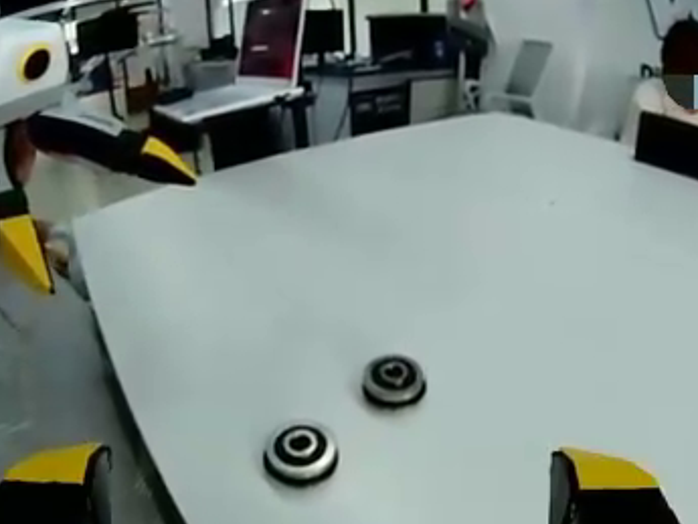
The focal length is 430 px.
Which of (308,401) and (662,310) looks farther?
(662,310)

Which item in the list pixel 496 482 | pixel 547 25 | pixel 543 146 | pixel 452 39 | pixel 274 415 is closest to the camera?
pixel 496 482

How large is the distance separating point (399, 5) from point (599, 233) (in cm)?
352.0

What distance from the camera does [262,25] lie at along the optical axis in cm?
87.9

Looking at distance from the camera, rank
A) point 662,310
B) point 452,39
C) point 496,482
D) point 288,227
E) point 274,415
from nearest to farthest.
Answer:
1. point 496,482
2. point 274,415
3. point 662,310
4. point 288,227
5. point 452,39

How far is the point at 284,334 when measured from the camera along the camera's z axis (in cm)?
35.2

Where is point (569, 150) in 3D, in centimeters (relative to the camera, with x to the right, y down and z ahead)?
(50.2, -24.5, 85.7)

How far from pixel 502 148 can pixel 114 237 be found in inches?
29.68

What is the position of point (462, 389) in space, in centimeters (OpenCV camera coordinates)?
(8.3, 9.3, 29.6)

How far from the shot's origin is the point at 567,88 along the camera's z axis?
6.807 feet

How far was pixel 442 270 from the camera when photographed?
0.438 metres

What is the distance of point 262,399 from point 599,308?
0.322m

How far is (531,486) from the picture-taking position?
0.220m

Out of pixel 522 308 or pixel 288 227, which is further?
pixel 288 227

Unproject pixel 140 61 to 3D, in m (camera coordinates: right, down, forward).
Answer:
(-2.002, -1.919, 3.457)

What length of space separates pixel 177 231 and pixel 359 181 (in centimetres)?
29.2

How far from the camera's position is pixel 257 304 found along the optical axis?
389 millimetres

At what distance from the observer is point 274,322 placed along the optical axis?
0.367 meters

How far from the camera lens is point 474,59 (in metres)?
2.290

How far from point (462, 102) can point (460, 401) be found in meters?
2.451

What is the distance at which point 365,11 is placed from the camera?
11.476 feet

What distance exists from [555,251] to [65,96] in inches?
20.18

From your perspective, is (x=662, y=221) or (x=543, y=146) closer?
(x=662, y=221)
